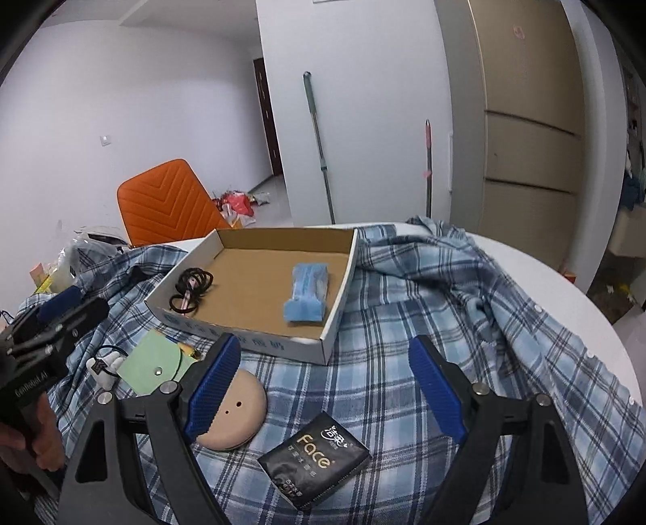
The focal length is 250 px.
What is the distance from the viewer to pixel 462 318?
225 mm

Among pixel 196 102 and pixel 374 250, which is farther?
pixel 196 102

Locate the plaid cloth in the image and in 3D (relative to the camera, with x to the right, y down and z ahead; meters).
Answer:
(424,323), at (0.106, 0.055, 0.237)

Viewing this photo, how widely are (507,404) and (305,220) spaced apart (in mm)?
1497

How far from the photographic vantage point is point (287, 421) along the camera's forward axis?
171mm

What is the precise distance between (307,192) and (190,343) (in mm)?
1269

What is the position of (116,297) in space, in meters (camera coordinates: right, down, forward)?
(-0.340, 0.046, 0.306)

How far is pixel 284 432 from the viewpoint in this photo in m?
0.163

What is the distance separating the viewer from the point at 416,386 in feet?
0.597

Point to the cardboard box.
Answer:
(335,291)

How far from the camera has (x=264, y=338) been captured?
0.683ft

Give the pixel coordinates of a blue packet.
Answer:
(307, 291)

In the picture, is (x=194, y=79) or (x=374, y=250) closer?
(x=374, y=250)

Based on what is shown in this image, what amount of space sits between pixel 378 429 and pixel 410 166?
1.304 m

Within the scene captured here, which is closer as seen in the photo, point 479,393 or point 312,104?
point 479,393

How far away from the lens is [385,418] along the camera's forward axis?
16.3cm

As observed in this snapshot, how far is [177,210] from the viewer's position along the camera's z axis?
855 mm

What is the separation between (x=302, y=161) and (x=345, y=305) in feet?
3.970

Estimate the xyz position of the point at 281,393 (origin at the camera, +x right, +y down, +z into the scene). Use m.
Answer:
(-0.035, 0.106, 0.194)

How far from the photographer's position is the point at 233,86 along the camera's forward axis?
257.4cm
